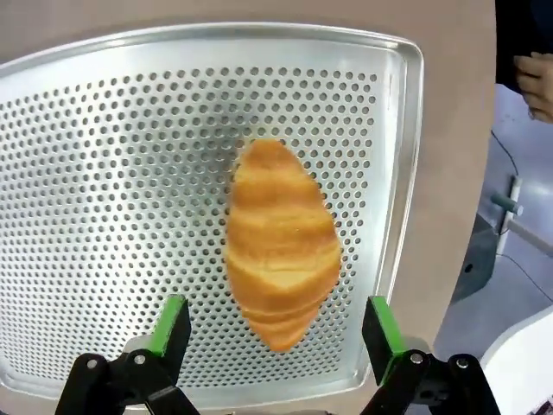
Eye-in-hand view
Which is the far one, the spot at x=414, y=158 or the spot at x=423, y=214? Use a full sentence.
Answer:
Seen from the camera, of the spot at x=414, y=158 and the spot at x=423, y=214 the further one is the spot at x=423, y=214.
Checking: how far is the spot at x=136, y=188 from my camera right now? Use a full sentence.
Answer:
In camera coordinates, the spot at x=136, y=188 has a depth of 17.7 cm.
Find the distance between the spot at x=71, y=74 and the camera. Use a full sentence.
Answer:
Relative to the camera, the spot at x=71, y=74 sits at a depth of 14.3 cm.
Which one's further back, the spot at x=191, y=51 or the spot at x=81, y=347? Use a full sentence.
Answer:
Comparing how far the spot at x=191, y=51 and the spot at x=81, y=347 are from the camera, the farther is the spot at x=81, y=347.
